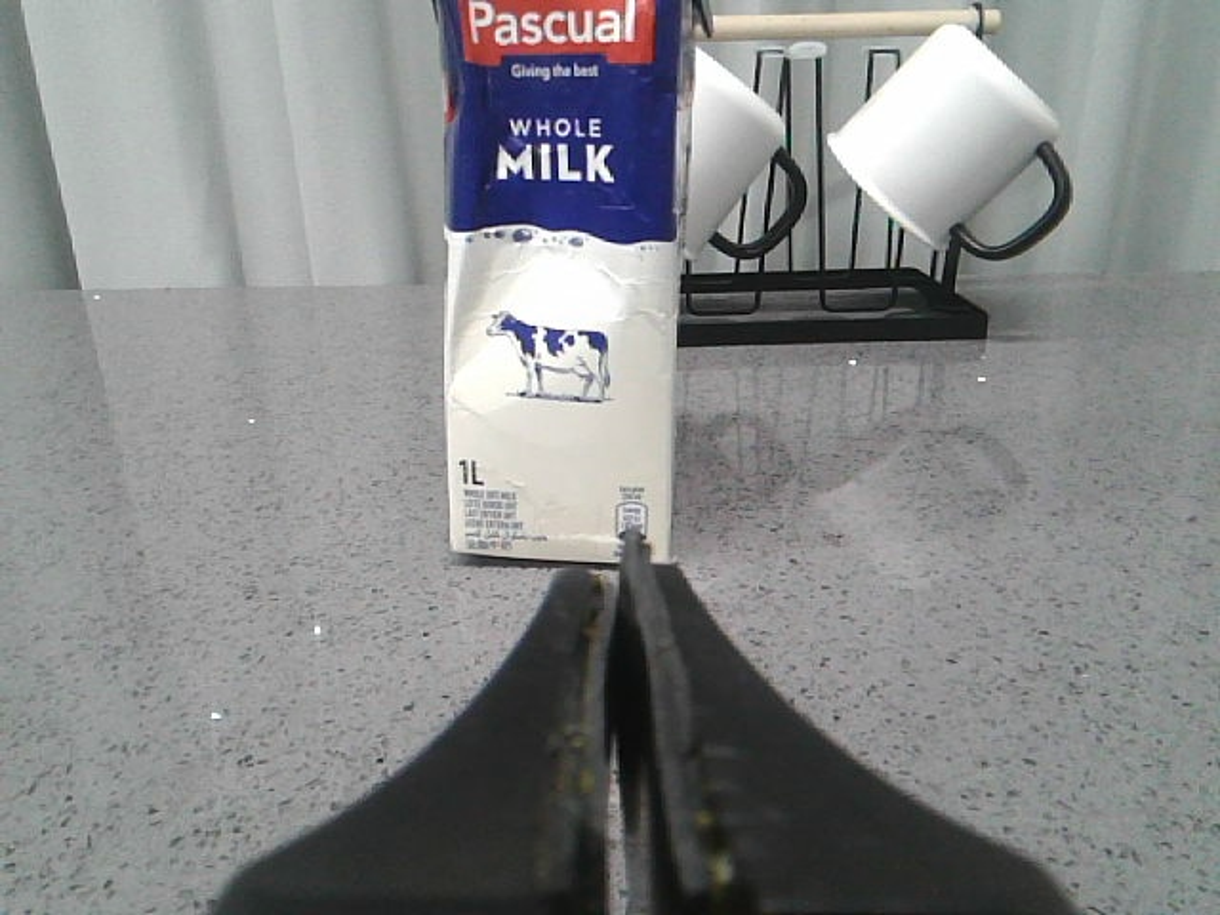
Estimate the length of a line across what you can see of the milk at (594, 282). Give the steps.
Real span ≈ 7.1 cm
Endpoints: (447, 282), (679, 282)
Span in the image = 679 - 447 = 232 px
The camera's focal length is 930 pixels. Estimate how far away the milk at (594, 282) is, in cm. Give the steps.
Distance = focal length · real span / span in the image = 930 · 7.1 / 232 = 28.5 cm
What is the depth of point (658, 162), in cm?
26.4
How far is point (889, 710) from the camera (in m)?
0.247
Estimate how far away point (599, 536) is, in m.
0.307
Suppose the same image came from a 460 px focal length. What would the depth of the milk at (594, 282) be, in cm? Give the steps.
Distance = focal length · real span / span in the image = 460 · 7.1 / 232 = 14.1 cm
